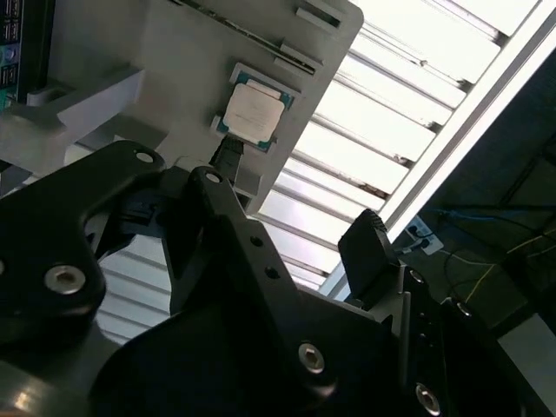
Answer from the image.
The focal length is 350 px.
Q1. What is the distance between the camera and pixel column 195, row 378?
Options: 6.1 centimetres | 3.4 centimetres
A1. 6.1 centimetres

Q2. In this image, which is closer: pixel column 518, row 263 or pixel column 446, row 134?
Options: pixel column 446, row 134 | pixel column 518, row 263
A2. pixel column 446, row 134

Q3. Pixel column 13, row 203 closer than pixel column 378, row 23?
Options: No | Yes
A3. Yes

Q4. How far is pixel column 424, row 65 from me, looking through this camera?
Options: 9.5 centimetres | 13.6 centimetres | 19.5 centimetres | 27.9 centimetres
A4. 27.9 centimetres

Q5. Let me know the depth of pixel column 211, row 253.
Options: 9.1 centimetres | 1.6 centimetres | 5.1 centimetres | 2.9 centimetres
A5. 9.1 centimetres

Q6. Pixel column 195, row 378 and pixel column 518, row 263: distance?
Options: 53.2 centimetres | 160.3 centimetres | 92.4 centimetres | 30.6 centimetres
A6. 160.3 centimetres

